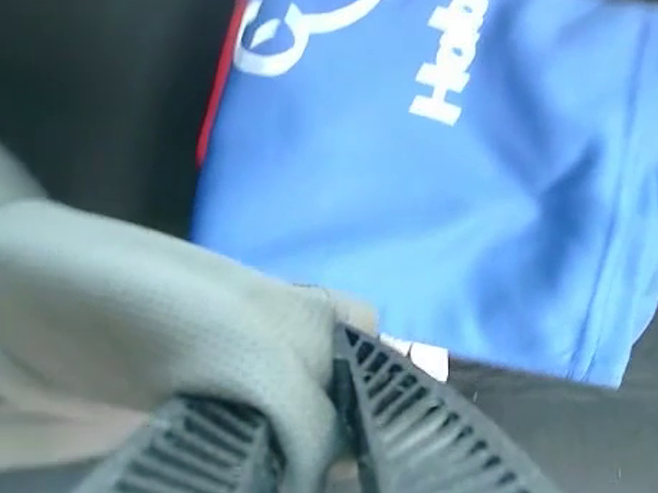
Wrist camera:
- Of the grey shirt at (142, 288) and point (170, 36), is the latter farther from the camera? (Y/N)
- Y.
- Tell me if point (232, 38) is nearer to the camera than 100 mm. (Y/N)
- N.
- How far from the grey shirt at (142, 288) is point (565, 22)? (in millimeters)
- 205 mm.
- 510 mm — is point (61, 107) closer than that to the camera? (Y/N)
- Y.
- Depth of point (614, 440) minus depth of point (223, 173)? (in millimeters)
- 76 mm.
- Order point (565, 22) and point (121, 302) by distance to the camera: which is closest?
- Point (121, 302).
